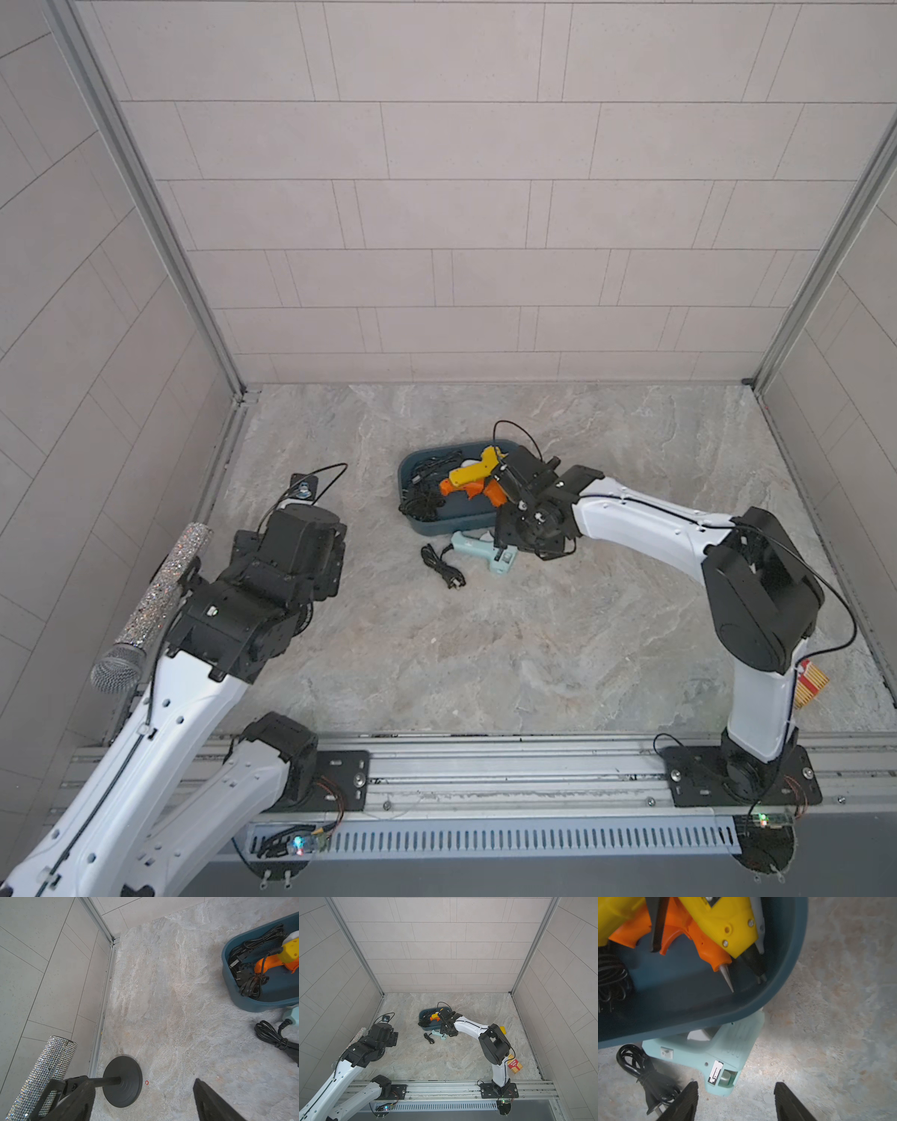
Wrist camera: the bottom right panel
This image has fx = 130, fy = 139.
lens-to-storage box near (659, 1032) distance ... 8.5 cm
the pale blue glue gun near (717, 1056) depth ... 12.7 cm
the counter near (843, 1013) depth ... 12.8 cm
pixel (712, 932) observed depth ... 8.4 cm
